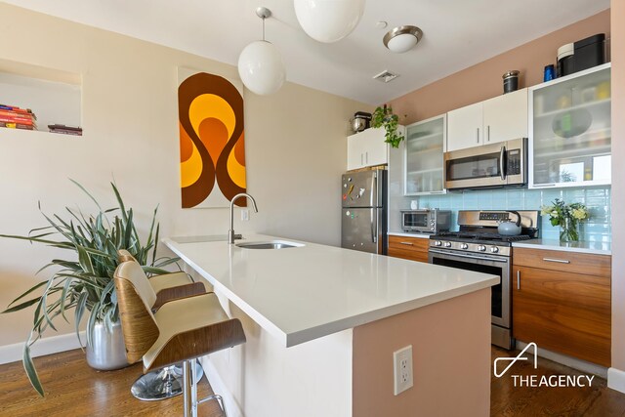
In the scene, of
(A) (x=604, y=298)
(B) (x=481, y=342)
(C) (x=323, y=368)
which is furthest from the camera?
(A) (x=604, y=298)

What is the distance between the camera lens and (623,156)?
5.59 ft

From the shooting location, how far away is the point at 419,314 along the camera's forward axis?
0.85 metres

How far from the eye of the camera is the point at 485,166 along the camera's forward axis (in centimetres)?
266

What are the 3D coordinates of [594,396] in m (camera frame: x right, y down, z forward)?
(1.70, 1.13, 1.70)

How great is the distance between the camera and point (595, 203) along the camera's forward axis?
2.19m

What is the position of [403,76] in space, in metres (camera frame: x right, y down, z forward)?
(1.06, -1.53, 3.26)

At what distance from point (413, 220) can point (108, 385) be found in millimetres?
3035

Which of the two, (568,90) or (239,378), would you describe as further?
(568,90)

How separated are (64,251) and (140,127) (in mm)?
1206

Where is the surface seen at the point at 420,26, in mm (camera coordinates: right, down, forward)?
(903, -1520, 2357)

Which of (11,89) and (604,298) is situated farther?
(11,89)

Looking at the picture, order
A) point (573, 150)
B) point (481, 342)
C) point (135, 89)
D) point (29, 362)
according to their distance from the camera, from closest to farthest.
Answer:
1. point (481, 342)
2. point (29, 362)
3. point (573, 150)
4. point (135, 89)

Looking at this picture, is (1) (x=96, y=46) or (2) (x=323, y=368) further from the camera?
(1) (x=96, y=46)

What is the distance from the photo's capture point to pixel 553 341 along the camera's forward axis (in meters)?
2.02

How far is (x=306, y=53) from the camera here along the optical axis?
275 cm

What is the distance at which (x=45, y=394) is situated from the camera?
69.0 inches

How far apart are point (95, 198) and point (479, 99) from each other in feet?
12.4

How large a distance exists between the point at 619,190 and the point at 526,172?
70 centimetres

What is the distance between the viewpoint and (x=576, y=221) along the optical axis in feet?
7.22

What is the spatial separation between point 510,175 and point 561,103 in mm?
636

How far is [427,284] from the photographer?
37.1 inches

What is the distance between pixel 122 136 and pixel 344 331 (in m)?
2.67
